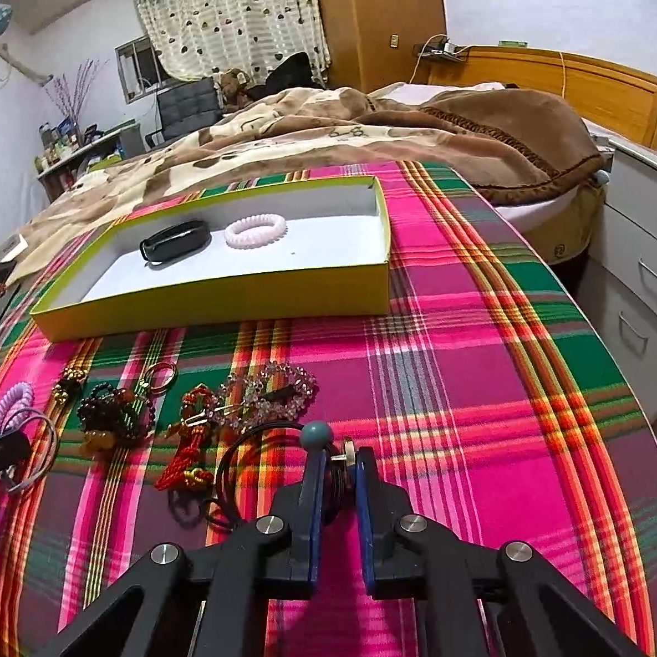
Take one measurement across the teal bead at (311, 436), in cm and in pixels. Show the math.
Actual size: about 1.2 cm
Opposite edges: (299, 441), (331, 430)
Size in the image = sqrt((331 - 299)^2 + (441 - 430)^2) = 34 px
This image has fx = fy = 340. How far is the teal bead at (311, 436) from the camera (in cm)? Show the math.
Distance from the camera = focal length * actual size / size in the image = 340 * 1.2 / 34 = 12.0 cm
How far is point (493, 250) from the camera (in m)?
0.221
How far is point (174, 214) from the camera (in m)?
0.283
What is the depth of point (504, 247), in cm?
22.3
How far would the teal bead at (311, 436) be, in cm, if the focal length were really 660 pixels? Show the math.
Distance from the camera = focal length * actual size / size in the image = 660 * 1.2 / 34 = 23.3 cm
